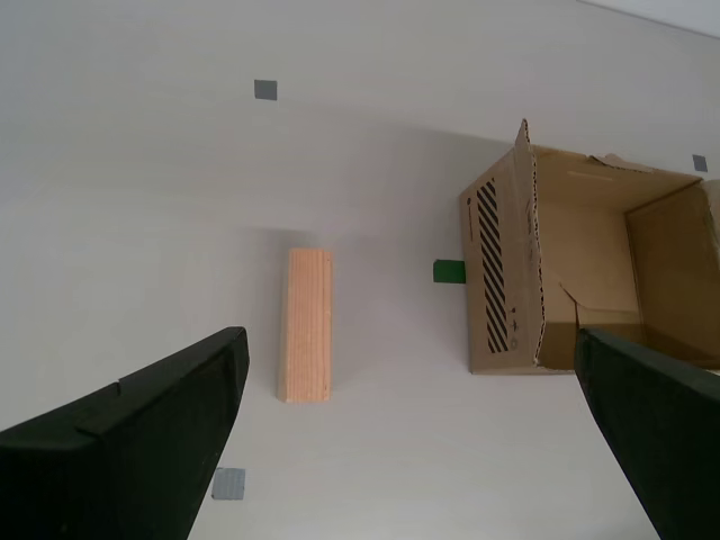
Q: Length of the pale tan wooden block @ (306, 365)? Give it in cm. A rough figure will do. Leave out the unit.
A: 12
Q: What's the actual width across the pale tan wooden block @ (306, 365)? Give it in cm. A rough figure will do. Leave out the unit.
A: 4
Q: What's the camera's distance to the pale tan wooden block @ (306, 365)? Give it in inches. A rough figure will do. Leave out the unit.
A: 13
